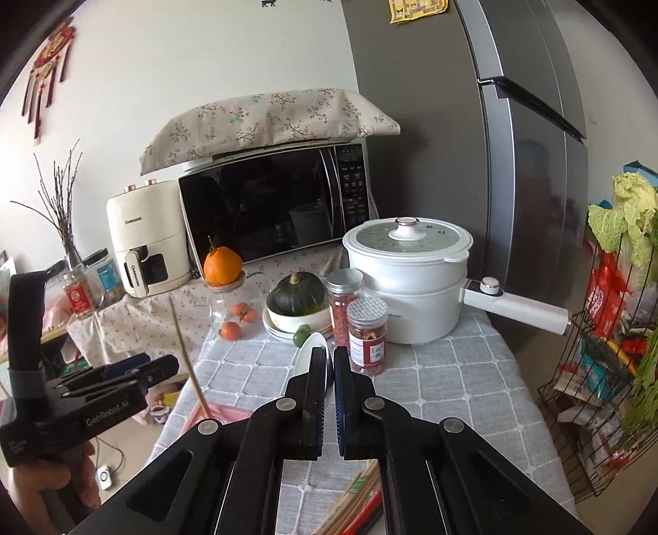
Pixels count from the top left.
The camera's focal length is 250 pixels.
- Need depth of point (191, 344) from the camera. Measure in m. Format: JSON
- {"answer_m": 0.63}
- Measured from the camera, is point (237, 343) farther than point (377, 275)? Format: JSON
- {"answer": true}
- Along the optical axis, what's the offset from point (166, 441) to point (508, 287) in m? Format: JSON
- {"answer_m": 0.20}
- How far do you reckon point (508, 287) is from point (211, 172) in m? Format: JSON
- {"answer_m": 0.71}
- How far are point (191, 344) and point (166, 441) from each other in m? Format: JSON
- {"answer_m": 0.38}
